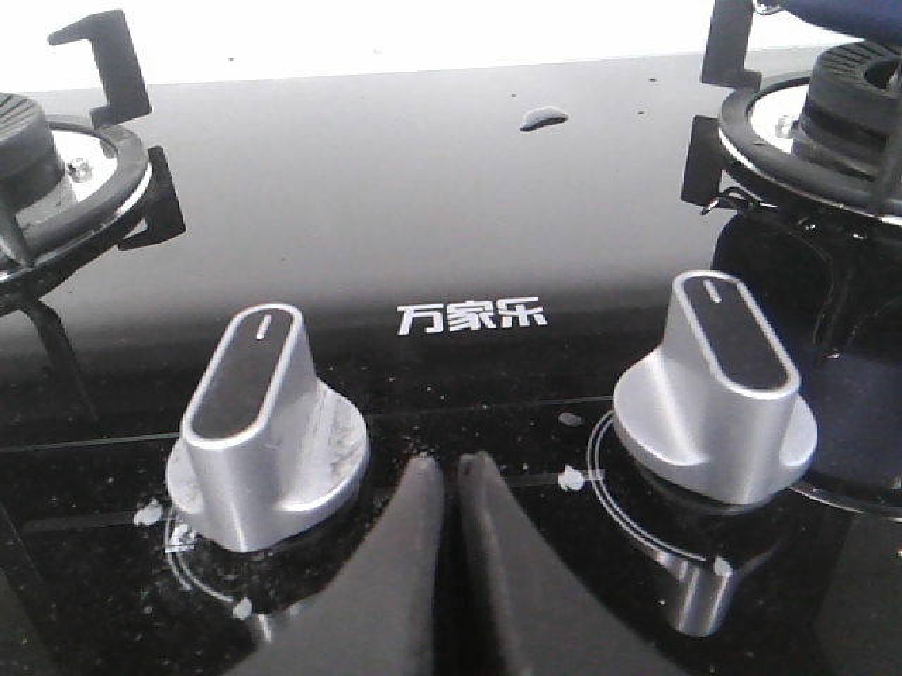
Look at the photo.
how much do we shift the wrist sideways to center the fingers on the knobs seen at 269,424
No need to be exact.
Answer:
33 mm left.
Find how much the knobs seen at 269,424 is above or below the end effector axis, per the wrist camera. No need to be exact.
Answer:
7 mm up.
How much farther forward along the approach axis is the knobs seen at 269,424 than the fingertips? No need to be exact.
Answer:
15 mm.
